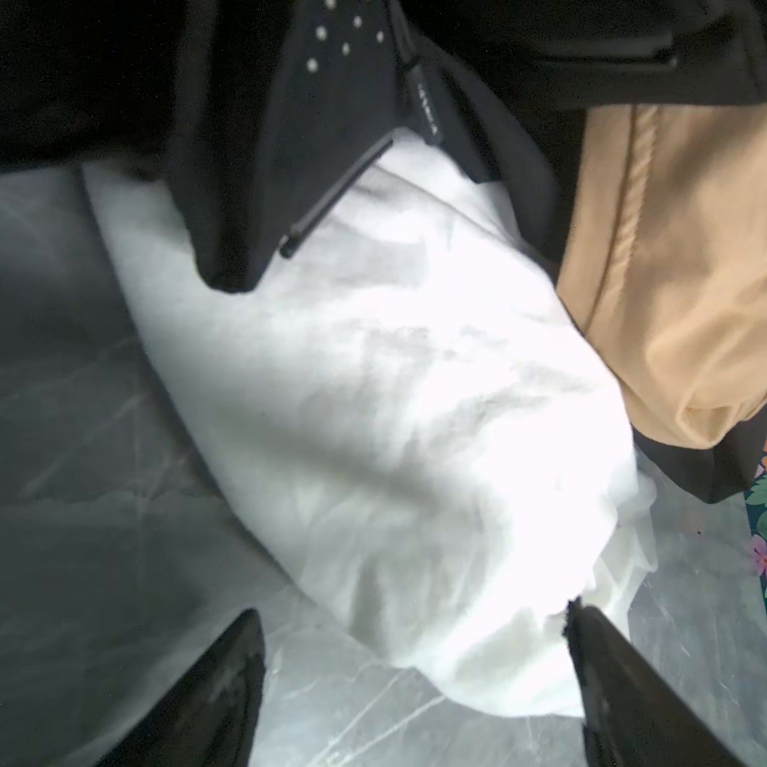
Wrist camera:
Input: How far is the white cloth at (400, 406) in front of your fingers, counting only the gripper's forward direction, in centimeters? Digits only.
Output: 3.3
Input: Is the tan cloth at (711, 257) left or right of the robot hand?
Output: right
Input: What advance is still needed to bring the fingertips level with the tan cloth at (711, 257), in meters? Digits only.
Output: 0.065
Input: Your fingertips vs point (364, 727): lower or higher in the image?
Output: higher
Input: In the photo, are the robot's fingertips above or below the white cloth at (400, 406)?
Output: below
